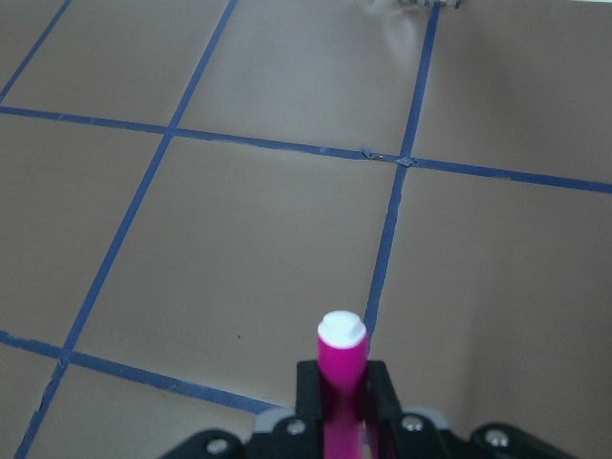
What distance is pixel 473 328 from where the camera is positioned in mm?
341

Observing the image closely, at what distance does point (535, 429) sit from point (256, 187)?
0.297 meters

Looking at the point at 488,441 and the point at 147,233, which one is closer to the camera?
the point at 488,441

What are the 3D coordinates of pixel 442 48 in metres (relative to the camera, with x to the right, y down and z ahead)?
(0.143, -0.193, 0.472)

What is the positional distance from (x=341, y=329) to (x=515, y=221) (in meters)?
0.294

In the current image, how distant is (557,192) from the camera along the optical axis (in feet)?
1.252

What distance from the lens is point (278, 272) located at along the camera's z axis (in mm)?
384

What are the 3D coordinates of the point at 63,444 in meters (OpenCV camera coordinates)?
(-0.190, 0.167, 0.344)

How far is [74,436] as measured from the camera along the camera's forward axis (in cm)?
34.5

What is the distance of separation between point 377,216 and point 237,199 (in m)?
0.132

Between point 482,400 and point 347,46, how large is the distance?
1.240ft

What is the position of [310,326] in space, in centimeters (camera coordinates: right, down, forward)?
(0.2, 7.8, 35.9)

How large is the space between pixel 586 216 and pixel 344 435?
347mm

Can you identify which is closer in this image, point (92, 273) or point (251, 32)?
point (92, 273)

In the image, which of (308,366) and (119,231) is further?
(119,231)

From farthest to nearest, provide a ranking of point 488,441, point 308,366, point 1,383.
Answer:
point 1,383 > point 308,366 > point 488,441

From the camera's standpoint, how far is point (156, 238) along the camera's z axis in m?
0.415

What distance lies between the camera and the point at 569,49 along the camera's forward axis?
1.473 feet

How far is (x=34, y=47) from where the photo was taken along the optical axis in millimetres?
568

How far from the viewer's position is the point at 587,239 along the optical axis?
360 mm

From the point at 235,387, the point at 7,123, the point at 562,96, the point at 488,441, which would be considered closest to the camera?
the point at 488,441

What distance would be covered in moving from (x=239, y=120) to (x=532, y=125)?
28.6 centimetres

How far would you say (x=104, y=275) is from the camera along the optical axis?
15.96 inches
